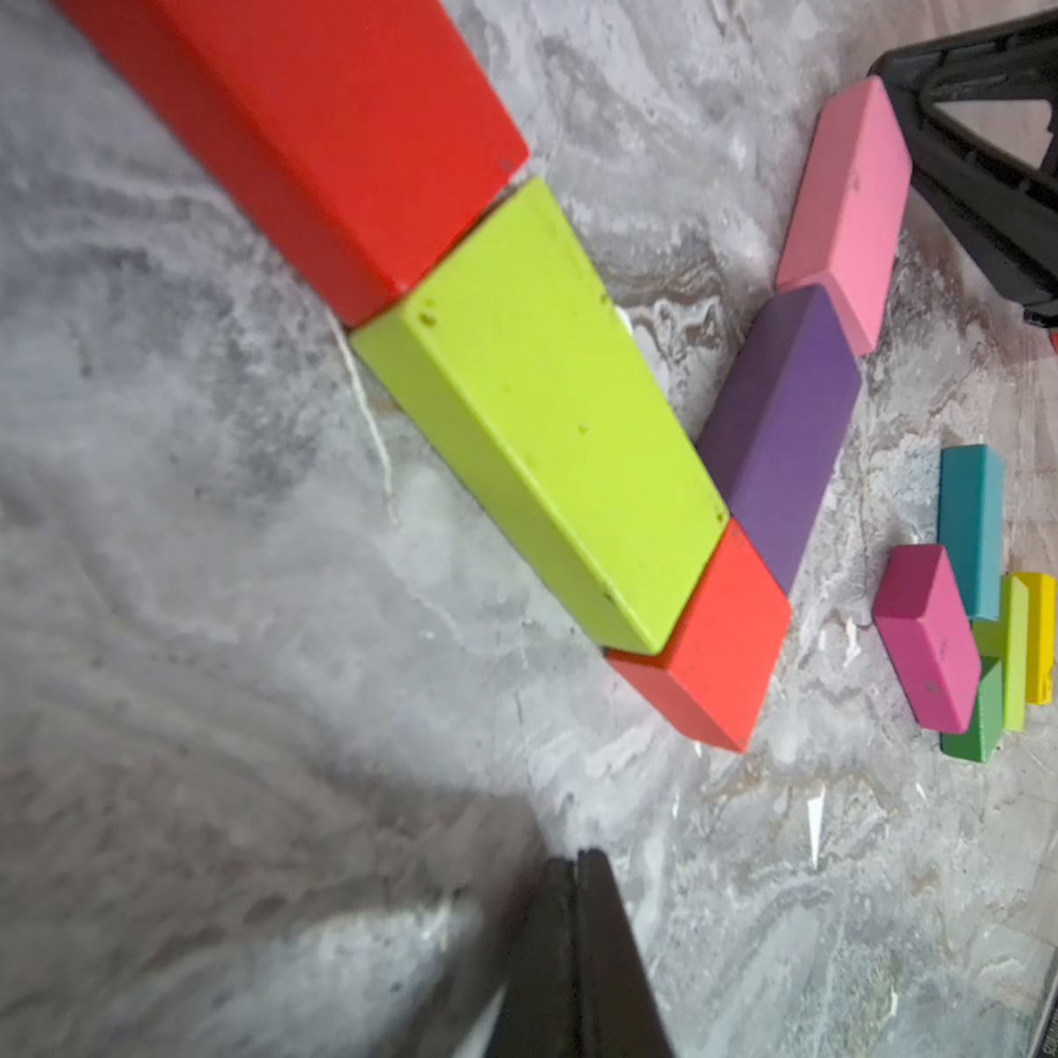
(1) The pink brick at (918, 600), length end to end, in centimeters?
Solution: around 6.5 cm
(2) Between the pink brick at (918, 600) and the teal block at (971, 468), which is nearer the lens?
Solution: the pink brick
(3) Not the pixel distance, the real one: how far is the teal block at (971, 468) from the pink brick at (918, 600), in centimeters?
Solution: around 7.4 cm
